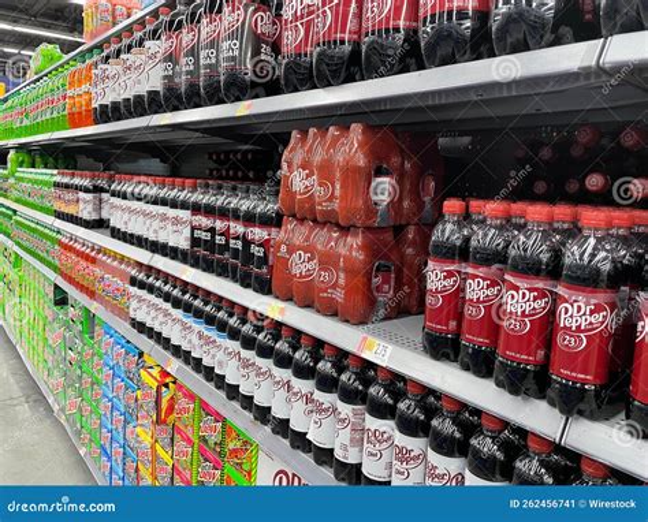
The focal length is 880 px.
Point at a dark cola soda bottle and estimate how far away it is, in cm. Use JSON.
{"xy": [585, 321], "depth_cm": 131.6}
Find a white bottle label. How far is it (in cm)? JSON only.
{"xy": [378, 448], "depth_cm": 169.7}
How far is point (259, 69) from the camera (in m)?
2.054
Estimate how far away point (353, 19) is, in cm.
170.4
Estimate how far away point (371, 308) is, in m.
1.807
